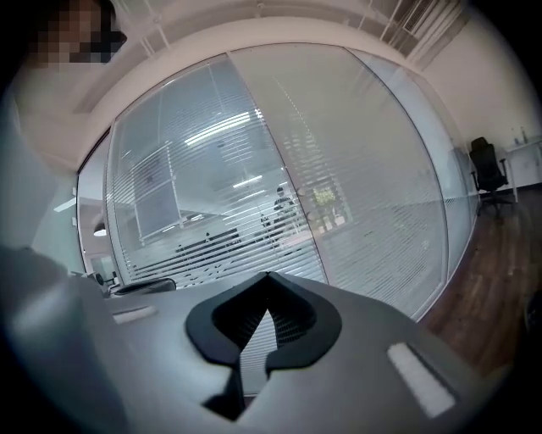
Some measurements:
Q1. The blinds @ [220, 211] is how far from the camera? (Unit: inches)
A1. Depth: 17.6 inches.

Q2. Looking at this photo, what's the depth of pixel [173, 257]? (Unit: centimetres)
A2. About 43.7 centimetres.

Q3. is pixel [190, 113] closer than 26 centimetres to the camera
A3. no

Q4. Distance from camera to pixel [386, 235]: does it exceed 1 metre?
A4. no

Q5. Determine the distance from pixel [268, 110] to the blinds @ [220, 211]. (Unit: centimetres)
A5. Close to 47.0 centimetres.

